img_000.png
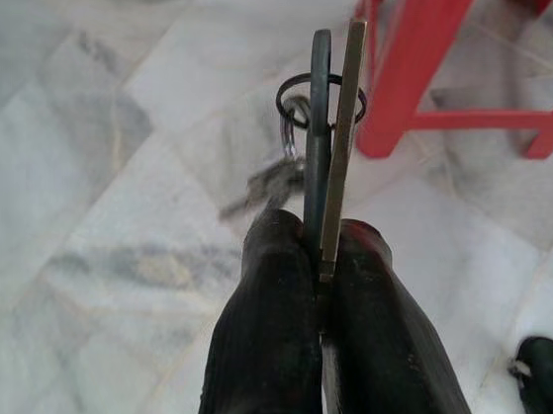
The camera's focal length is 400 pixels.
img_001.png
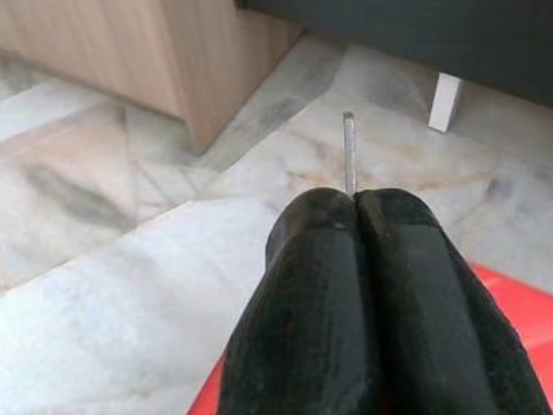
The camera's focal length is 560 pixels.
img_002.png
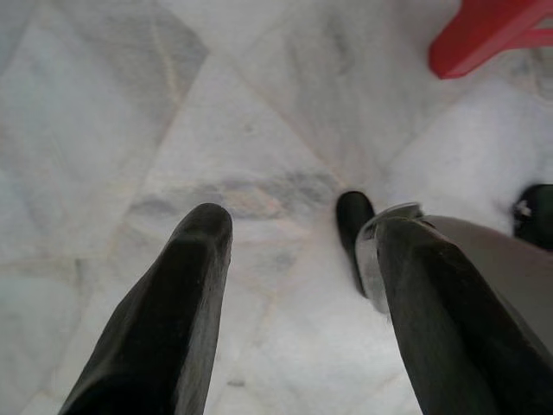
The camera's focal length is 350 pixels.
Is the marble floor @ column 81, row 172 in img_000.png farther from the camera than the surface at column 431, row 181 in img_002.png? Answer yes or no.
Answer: Yes
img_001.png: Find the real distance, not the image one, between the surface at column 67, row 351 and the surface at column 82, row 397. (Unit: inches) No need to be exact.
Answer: 3
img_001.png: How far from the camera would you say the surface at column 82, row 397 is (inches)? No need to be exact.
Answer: 31
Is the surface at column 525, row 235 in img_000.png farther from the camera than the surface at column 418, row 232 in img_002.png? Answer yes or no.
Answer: Yes
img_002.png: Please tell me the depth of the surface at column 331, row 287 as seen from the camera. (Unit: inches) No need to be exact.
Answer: 25
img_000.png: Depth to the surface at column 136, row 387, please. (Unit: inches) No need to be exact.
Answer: 26
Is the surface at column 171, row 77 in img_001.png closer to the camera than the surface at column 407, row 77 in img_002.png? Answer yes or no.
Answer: No
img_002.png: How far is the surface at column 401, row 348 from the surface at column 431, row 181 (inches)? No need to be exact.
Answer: 23
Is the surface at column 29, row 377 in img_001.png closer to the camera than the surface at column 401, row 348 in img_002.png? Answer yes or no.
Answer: No
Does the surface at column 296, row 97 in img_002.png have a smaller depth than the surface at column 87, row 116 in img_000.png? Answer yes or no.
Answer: Yes
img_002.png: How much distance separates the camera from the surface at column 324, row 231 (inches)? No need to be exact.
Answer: 25
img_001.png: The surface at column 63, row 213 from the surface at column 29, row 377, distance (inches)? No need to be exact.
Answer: 10
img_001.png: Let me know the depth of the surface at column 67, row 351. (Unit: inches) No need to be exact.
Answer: 32
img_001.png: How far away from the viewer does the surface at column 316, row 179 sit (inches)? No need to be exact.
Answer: 37
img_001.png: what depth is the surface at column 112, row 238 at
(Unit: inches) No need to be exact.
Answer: 36
